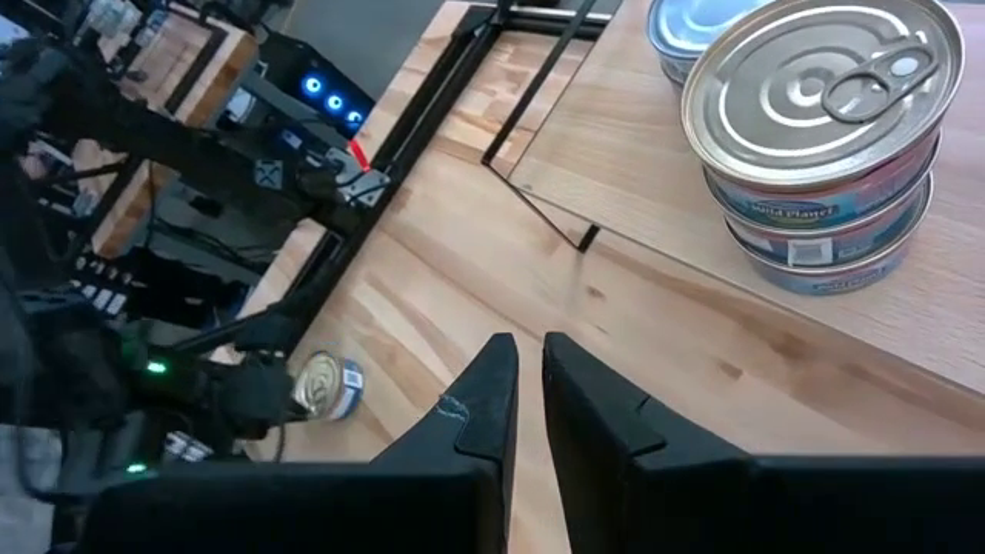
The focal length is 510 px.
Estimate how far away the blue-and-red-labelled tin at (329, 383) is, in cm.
61.9
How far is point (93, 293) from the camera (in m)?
1.641
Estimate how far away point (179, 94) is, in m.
1.529
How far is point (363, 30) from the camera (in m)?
2.939
